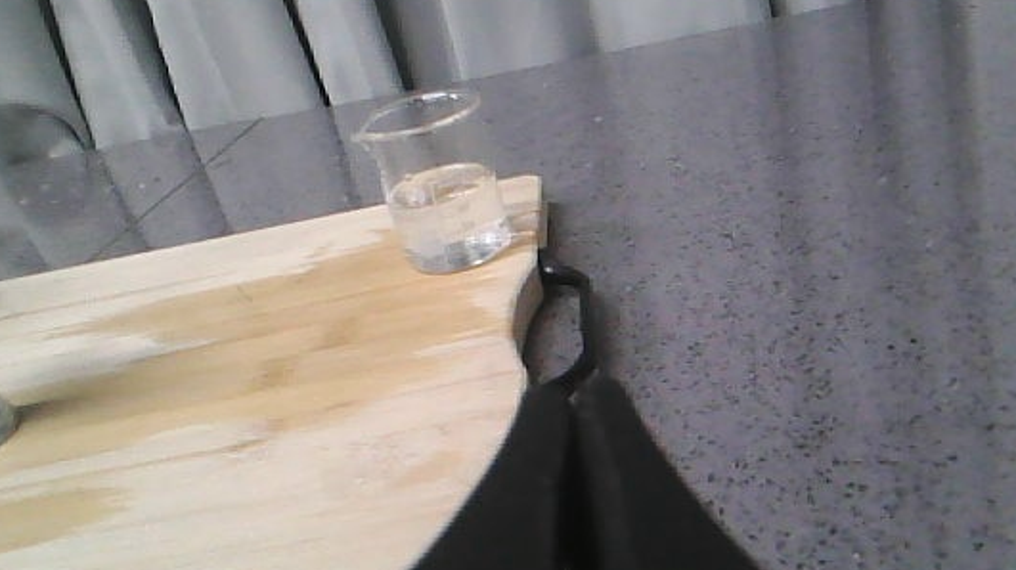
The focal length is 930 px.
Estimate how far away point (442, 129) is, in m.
0.347
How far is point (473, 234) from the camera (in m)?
0.364
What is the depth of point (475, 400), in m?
0.276
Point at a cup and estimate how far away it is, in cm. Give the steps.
Location: (427, 138)
Endpoints: (385, 193), (493, 167)
Span in pixels = √((493 - 385)² + (193 - 167)²) = 111 px
Actual span ≈ 4.3 cm
Distance = focal length · actual span / span in pixels = 930 · 4.3 / 111 = 36.0 cm
